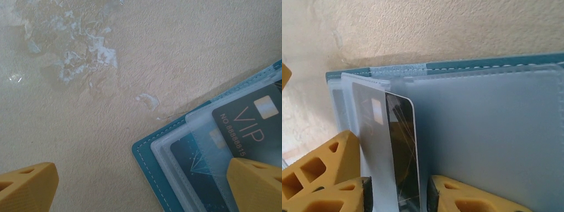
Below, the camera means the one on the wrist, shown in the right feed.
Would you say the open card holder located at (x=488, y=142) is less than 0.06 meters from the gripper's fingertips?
yes

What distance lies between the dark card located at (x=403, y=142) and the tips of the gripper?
0.8 inches

